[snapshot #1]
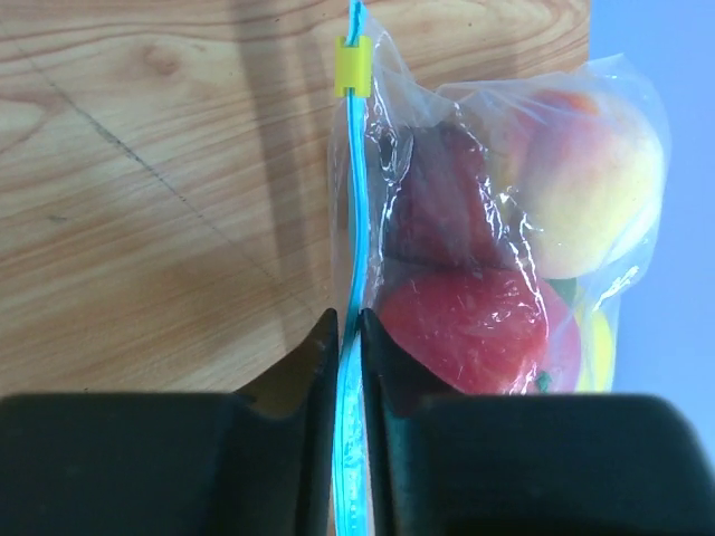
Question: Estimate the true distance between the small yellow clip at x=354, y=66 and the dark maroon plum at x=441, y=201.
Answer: ~0.059m

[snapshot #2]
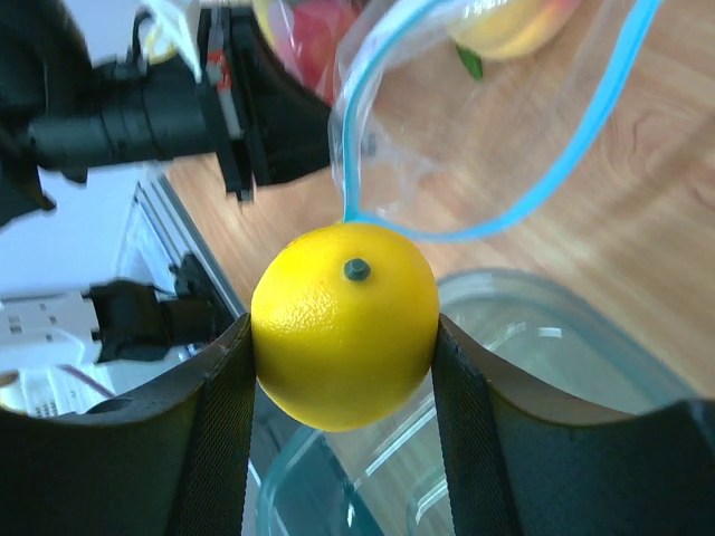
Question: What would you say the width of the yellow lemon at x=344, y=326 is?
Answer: Approximately 0.054m.

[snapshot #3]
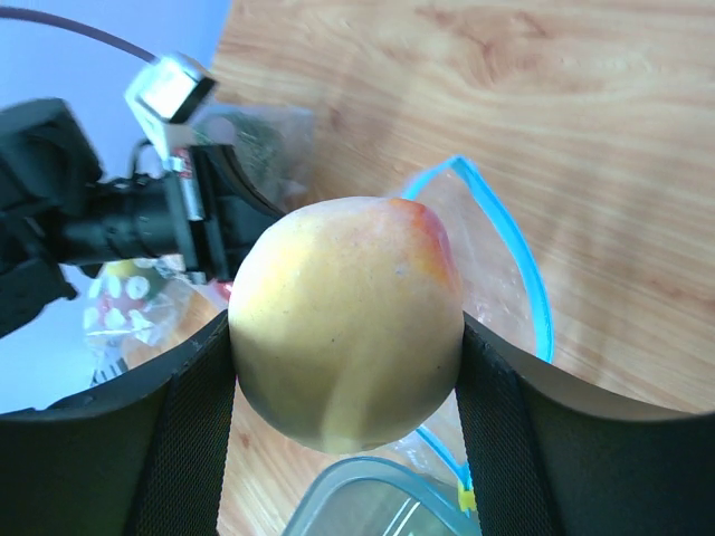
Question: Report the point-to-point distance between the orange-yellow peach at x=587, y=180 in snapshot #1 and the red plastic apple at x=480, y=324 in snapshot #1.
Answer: I'd say 0.071m.

